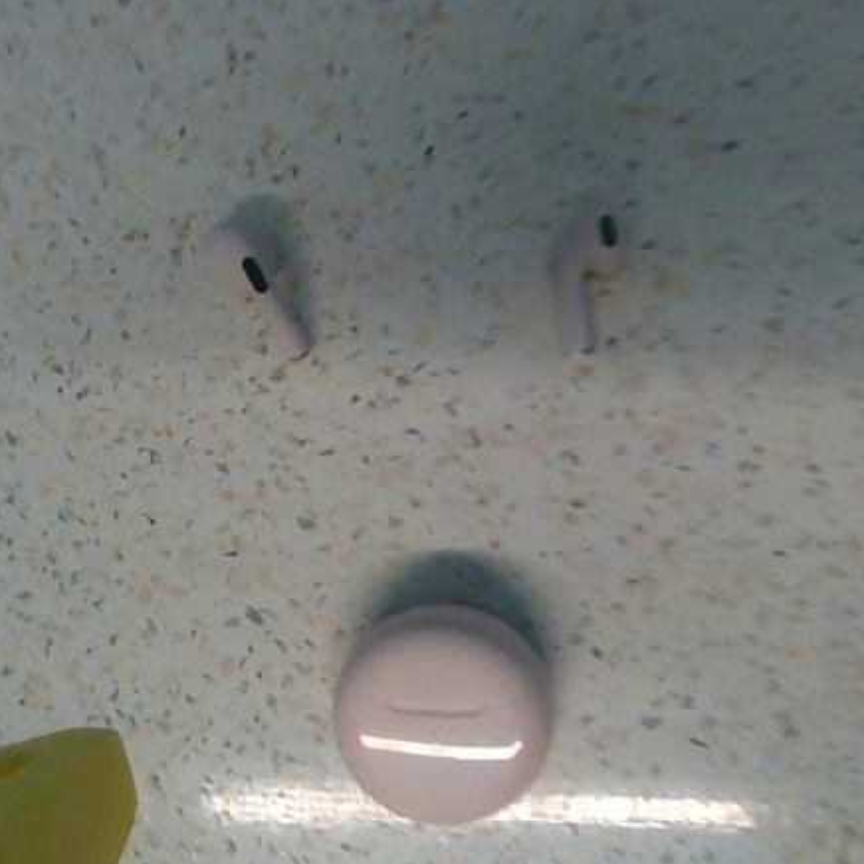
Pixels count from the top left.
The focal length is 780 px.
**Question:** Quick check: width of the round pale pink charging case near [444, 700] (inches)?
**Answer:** 1.9 inches

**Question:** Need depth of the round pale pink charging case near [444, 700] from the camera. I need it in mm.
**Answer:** 164 millimeters

